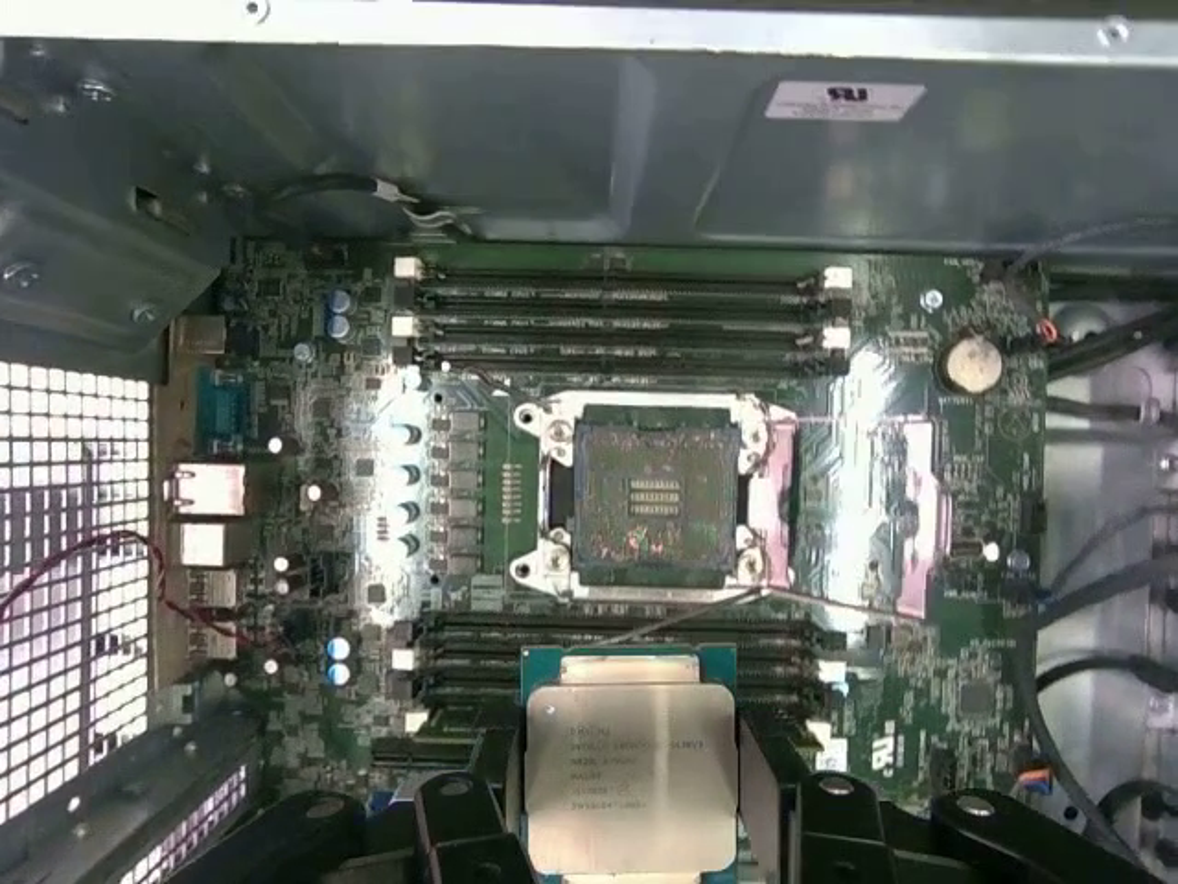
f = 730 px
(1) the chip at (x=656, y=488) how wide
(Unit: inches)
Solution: 2.3 in
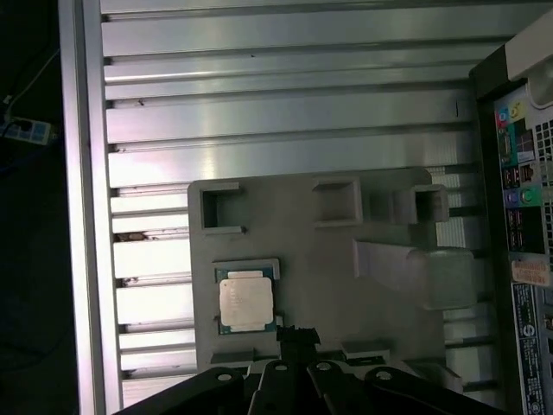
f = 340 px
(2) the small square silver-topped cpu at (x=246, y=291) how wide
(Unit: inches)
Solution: 1.7 in
